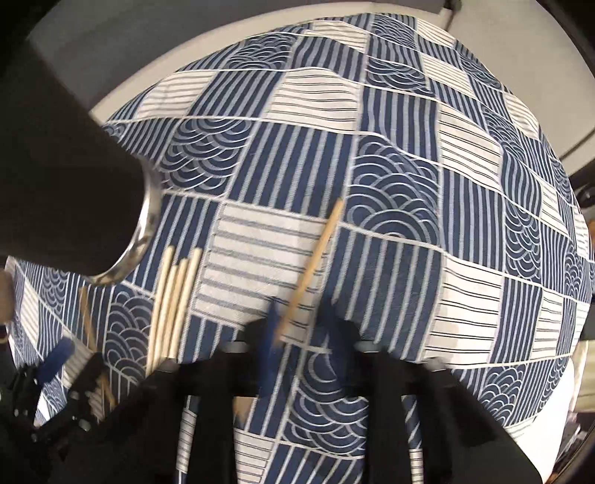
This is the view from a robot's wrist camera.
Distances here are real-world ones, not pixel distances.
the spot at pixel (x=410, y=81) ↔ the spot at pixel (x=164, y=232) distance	27 centimeters
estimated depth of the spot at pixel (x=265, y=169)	15 centimeters
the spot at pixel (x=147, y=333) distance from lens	13 centimeters
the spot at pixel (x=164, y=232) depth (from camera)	14 centimeters
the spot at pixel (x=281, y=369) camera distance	12 centimeters
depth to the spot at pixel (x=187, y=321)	13 centimeters
